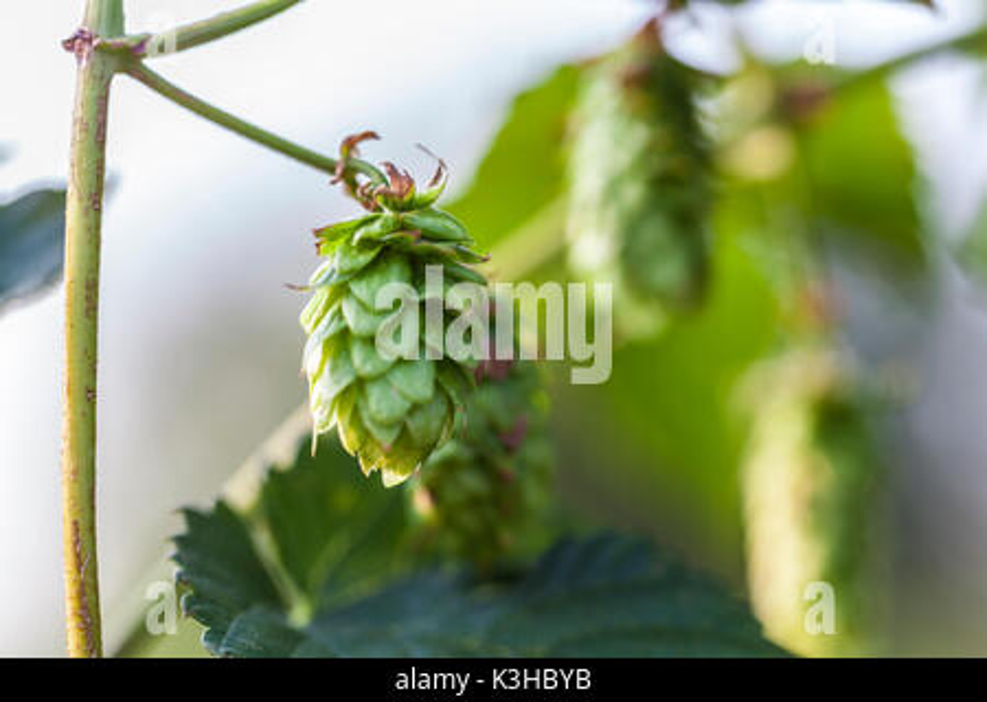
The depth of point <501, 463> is 9.7 inches.
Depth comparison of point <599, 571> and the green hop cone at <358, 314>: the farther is point <599, 571>.
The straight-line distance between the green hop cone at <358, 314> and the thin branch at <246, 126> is 0.9 inches.
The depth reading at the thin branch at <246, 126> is 7.6 inches.
